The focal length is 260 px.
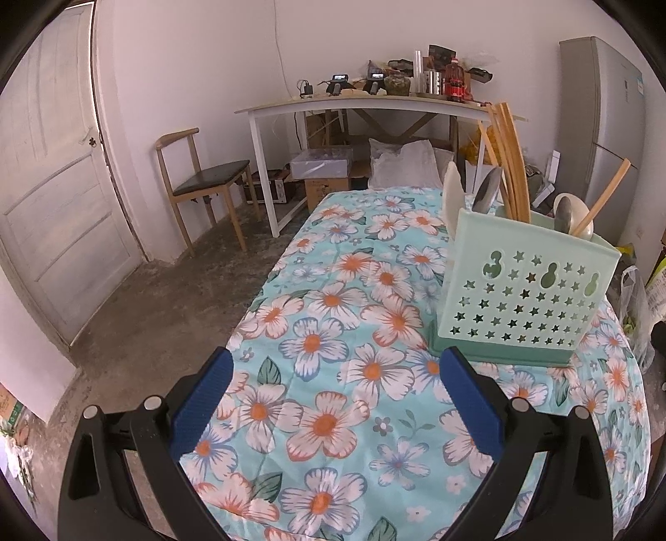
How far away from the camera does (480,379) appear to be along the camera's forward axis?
7.6 cm

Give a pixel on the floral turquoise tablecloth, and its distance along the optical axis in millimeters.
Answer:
[333, 316], 269 millimeters

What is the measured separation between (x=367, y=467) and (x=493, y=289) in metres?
0.17

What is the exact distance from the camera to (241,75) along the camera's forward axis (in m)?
1.36

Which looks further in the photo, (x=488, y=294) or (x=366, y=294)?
(x=366, y=294)

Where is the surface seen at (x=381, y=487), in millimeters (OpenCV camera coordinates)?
(37, 157, 144)

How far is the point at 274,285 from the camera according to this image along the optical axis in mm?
343

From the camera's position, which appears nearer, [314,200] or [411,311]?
[411,311]

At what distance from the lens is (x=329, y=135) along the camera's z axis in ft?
5.19

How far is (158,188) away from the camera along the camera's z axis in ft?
3.67

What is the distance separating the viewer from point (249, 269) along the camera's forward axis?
120.1 centimetres

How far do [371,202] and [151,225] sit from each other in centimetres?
130.9

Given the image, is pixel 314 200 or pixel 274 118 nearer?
pixel 314 200

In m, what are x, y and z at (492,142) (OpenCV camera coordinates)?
(1.143, -0.990, 1.381)

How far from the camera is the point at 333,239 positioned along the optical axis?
392 mm

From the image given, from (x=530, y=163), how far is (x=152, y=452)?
8.006ft

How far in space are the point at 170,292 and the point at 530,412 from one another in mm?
1390

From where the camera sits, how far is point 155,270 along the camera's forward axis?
128.0 cm
